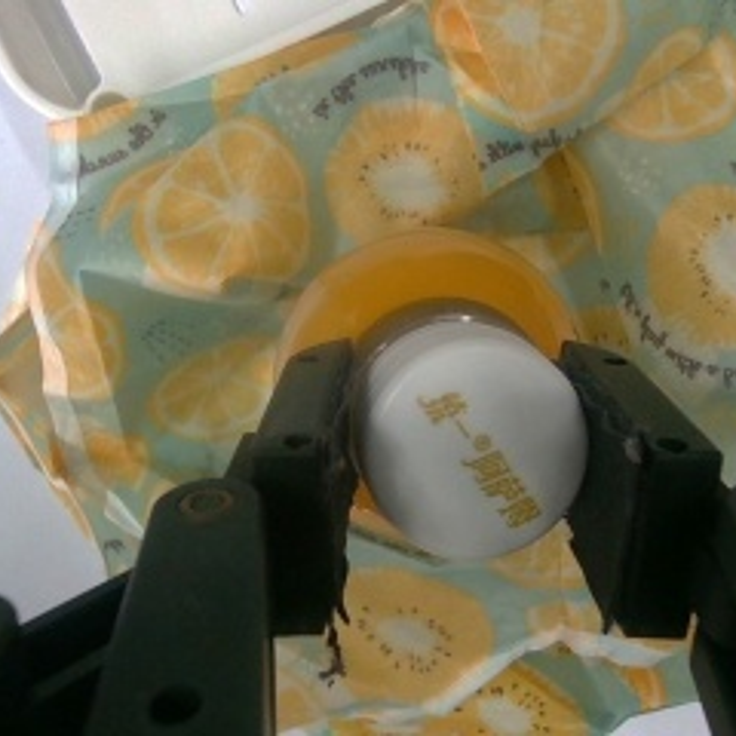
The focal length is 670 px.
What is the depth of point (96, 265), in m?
0.161
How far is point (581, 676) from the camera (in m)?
0.202
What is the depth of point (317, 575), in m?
0.080
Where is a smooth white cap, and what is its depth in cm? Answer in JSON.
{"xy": [470, 446], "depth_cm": 8.8}
